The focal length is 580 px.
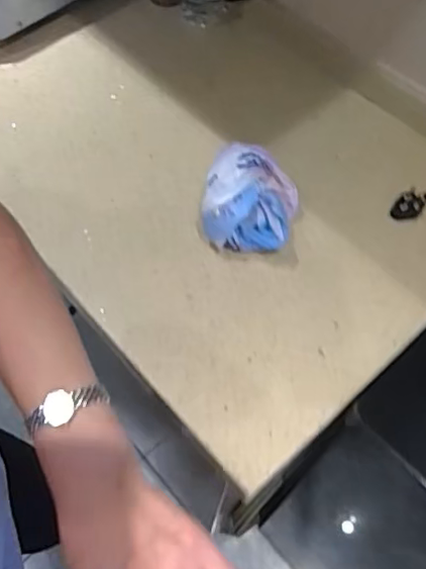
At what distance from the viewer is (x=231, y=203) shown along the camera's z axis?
62.0 cm

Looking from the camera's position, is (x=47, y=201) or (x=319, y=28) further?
(x=319, y=28)

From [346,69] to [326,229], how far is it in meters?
0.25

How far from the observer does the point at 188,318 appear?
62.5cm

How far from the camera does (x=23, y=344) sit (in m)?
0.36

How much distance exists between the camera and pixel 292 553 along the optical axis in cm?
131.2

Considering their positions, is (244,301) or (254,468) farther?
(244,301)

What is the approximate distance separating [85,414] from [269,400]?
27.1 centimetres

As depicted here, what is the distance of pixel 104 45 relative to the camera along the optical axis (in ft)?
2.77

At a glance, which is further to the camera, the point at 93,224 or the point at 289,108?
the point at 289,108

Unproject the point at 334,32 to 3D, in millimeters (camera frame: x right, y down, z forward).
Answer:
(163, -343, 787)

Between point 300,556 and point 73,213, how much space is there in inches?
38.72

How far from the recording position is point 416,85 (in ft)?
2.43

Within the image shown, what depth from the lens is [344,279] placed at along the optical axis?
66.1 centimetres

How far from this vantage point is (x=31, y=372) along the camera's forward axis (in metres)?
0.35

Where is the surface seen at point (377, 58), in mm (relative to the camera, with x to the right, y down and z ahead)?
(211, -296, 760)

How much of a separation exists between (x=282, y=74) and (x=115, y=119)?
0.25m

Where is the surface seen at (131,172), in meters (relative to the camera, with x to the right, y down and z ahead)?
(-0.104, -0.142, 0.716)

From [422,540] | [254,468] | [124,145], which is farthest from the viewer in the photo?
[422,540]

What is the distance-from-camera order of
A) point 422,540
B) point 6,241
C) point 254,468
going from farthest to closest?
point 422,540 > point 254,468 > point 6,241

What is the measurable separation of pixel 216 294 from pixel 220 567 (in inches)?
13.87

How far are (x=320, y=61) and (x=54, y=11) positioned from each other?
406mm

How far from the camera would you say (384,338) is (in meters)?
0.62
